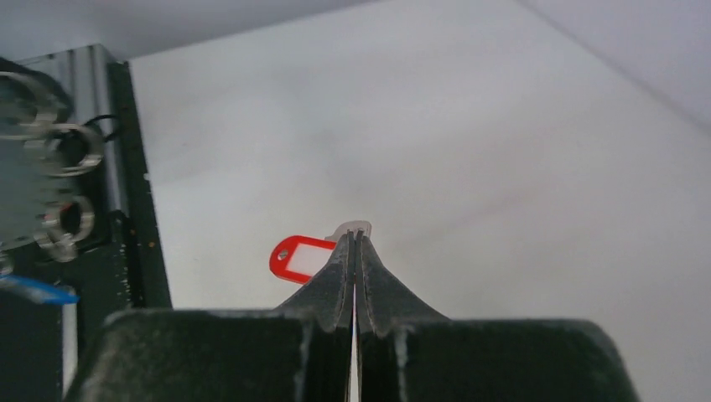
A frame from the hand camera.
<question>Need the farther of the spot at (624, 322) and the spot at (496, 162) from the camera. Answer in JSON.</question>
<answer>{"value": "spot at (496, 162)"}</answer>
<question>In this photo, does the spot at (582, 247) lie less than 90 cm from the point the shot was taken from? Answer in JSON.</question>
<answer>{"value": true}</answer>
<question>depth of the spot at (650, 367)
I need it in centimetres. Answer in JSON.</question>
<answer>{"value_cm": 31.9}</answer>
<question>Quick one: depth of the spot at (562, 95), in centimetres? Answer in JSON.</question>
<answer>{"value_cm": 53.2}</answer>
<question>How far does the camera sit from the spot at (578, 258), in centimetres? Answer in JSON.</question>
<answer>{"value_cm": 38.0}</answer>
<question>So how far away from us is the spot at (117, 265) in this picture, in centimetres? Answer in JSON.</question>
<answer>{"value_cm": 37.0}</answer>
